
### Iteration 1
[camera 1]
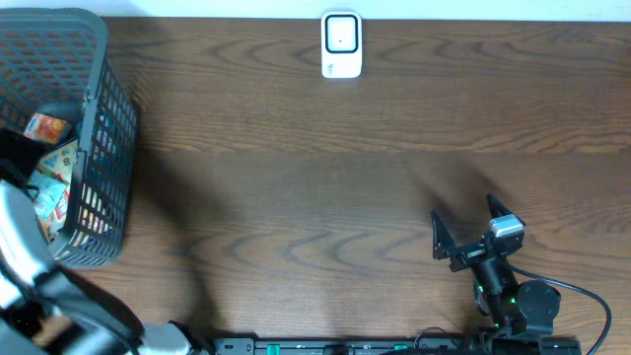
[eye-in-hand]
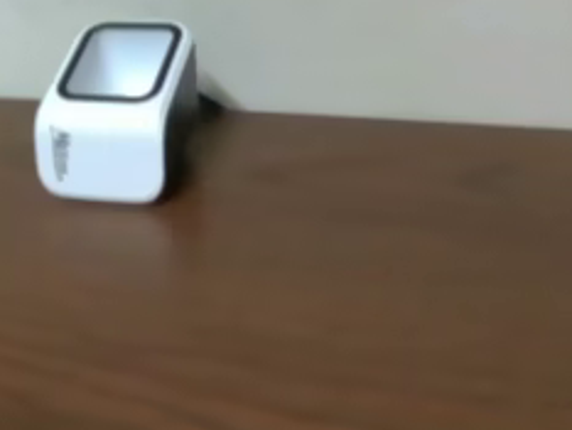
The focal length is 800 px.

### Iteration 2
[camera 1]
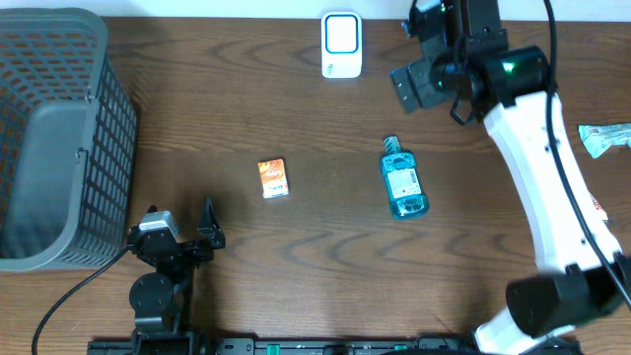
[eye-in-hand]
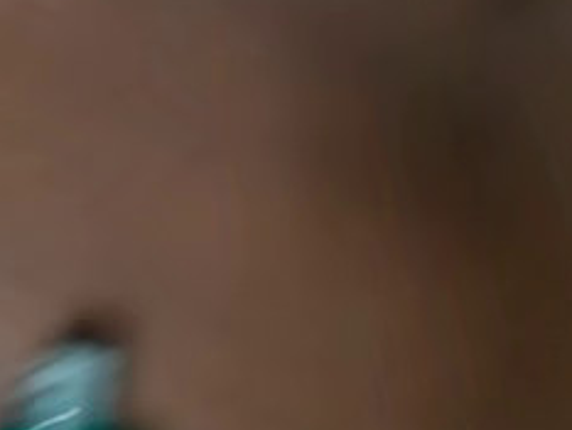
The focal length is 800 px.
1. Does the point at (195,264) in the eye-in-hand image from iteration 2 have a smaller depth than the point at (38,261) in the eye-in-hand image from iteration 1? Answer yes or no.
Yes
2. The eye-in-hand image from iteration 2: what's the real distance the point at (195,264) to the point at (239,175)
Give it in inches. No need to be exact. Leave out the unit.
2
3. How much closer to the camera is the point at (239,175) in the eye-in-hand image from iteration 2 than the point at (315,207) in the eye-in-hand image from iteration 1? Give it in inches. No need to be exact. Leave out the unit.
5
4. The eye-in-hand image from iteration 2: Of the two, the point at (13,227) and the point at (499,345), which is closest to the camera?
point at (13,227)
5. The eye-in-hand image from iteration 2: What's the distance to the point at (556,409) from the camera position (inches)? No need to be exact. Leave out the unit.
16
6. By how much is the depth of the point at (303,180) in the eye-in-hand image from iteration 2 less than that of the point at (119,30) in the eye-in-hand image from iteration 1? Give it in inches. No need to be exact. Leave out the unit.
6
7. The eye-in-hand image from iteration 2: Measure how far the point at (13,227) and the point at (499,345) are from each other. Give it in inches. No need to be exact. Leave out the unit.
9
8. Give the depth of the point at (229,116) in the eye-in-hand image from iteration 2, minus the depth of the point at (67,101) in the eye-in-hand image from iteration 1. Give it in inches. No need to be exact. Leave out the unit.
-5
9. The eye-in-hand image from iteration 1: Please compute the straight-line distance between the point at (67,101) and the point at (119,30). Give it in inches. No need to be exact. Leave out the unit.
3
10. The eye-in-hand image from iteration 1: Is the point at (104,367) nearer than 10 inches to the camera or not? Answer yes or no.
No
